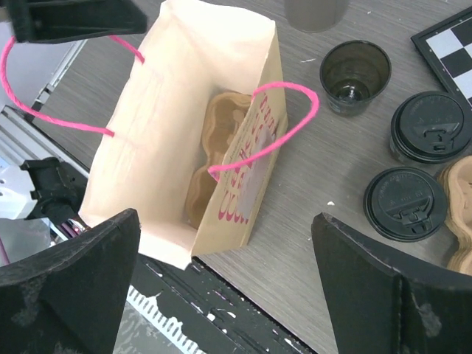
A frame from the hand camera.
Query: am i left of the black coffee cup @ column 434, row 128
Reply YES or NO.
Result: YES
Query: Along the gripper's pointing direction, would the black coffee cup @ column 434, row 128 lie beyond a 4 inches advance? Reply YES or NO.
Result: YES
